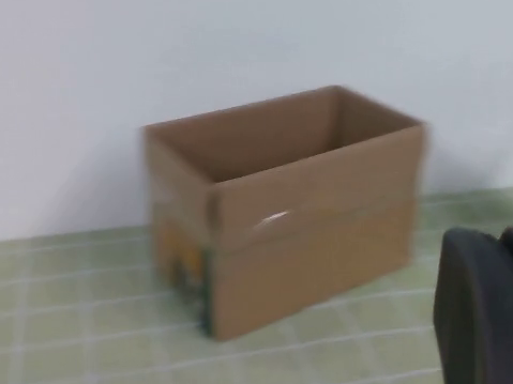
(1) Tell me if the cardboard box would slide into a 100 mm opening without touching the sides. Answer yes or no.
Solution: no
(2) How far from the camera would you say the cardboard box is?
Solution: 438 mm
